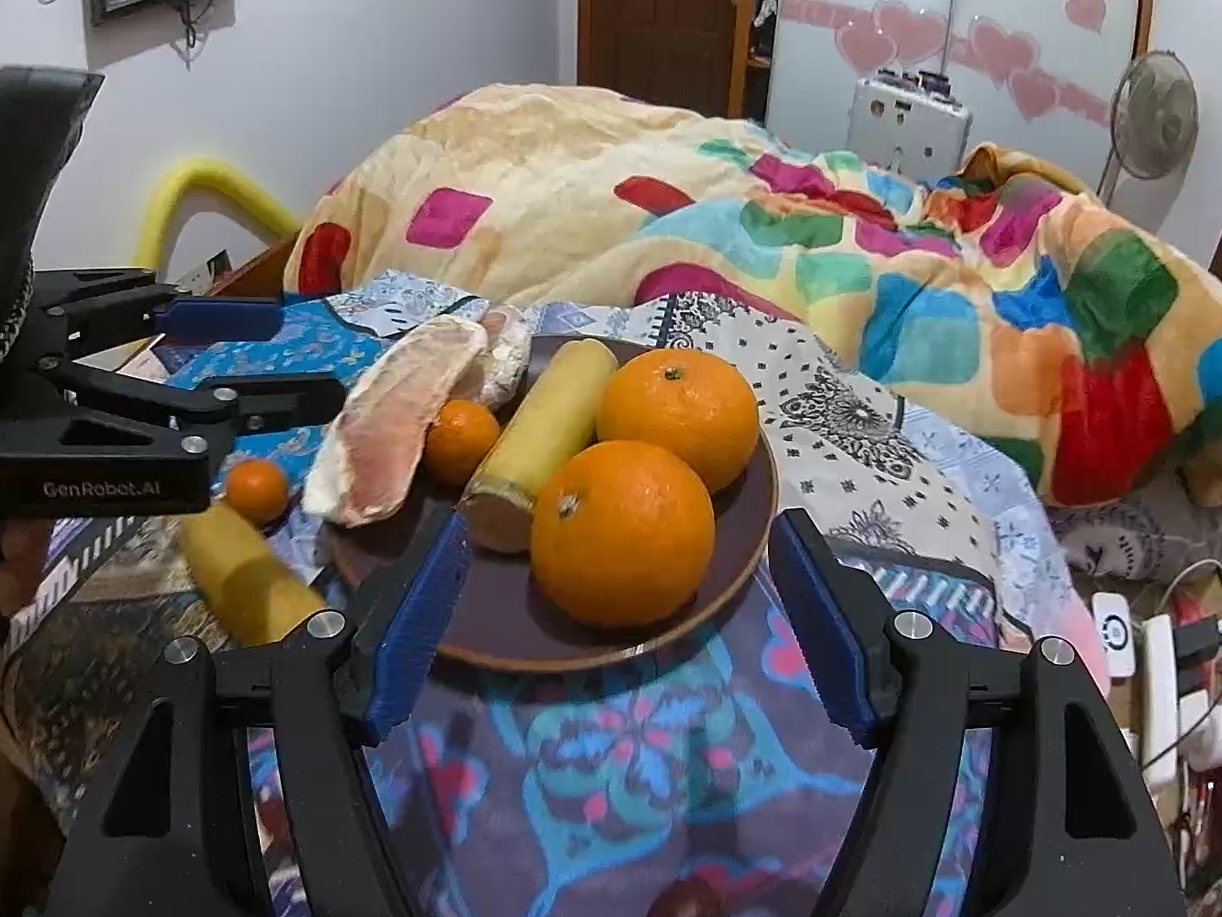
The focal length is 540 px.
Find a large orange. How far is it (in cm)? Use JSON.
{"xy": [623, 530], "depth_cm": 15.3}
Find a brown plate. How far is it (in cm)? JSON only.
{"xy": [503, 623], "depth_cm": 17.3}
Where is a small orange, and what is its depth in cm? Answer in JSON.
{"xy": [464, 432], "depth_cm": 21.5}
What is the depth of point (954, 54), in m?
1.305
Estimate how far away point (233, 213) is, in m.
1.061
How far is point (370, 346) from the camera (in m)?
0.318
